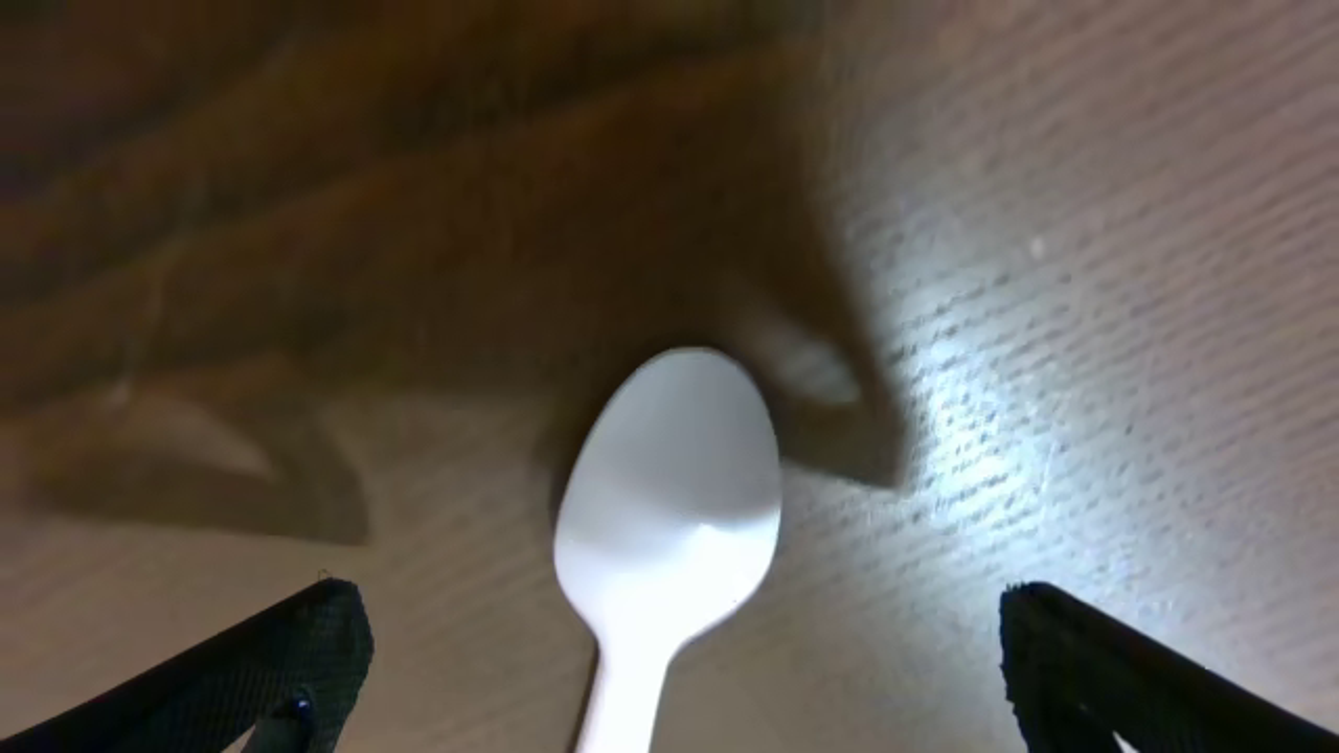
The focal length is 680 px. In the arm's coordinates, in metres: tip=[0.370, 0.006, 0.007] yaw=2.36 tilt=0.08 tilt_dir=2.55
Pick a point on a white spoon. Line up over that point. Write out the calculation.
White spoon: pixel (672, 500)
Spot straight below the gripper: (662, 559)
Gap right in the image ≈ 0.001 m
Gap up in the image ≈ 0.010 m
Image right, in the arm's axes = (cos(yaw), sin(yaw)) = (cos(2.36), sin(2.36)) = (-0.710, 0.704)
Image up, in the arm's axes = (-sin(yaw), cos(yaw)) = (-0.704, -0.710)
Move = gap right · image right + gap up · image up = 0.001 · (-0.710, 0.704) + 0.010 · (-0.704, -0.710) = (-0.008, -0.006) m
Goal = tip + move = (0.370, 0.006) + (-0.008, -0.006) = (0.362, 0.000) m
Length of the move = √((-0.008)² + (-0.006)²) = 0.010 m
Lined up before the move (within 0.02 m)? 0.010 < 0.02, so yes
